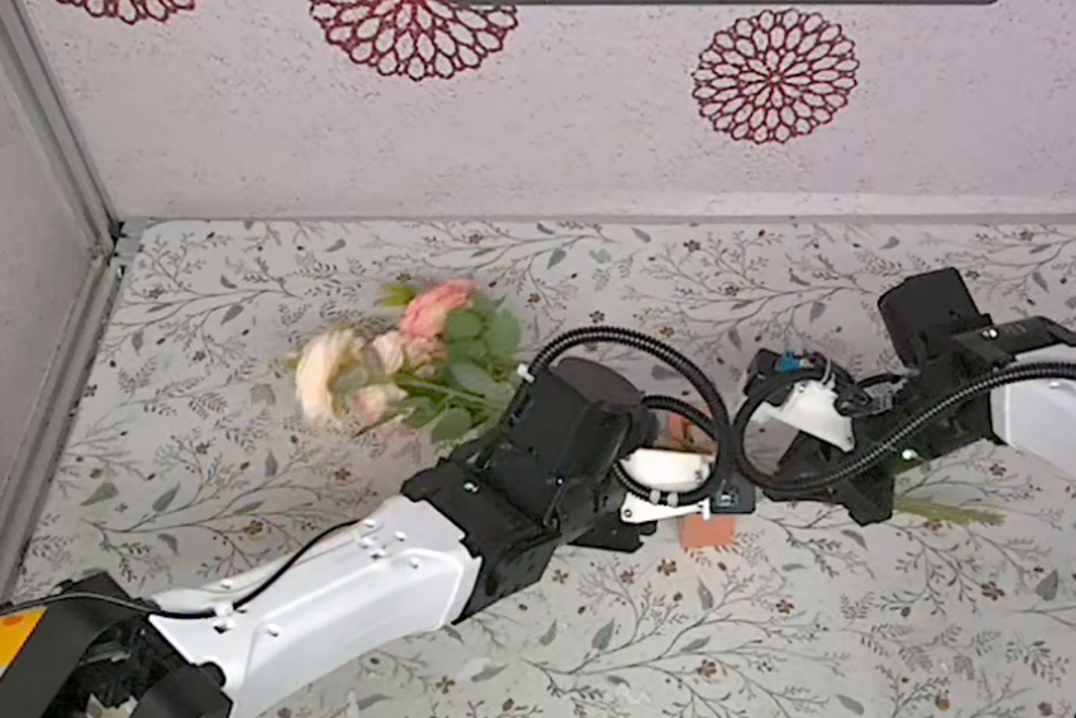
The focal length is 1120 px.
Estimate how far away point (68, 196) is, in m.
1.207
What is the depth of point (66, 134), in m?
1.159
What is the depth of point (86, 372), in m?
1.127
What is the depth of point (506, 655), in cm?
92.5
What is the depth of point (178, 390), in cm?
110.3
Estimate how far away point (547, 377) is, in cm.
66.3
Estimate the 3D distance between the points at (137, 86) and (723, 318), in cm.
64.2
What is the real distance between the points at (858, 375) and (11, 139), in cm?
85.8
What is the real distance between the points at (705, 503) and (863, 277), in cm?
53.6
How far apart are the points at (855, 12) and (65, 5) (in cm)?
75.7
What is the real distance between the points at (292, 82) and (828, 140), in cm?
56.7
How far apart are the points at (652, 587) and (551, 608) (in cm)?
8.9
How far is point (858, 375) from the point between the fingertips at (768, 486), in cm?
13.7
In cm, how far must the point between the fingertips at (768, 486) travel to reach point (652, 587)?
13.9
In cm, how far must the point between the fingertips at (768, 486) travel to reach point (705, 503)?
18.9
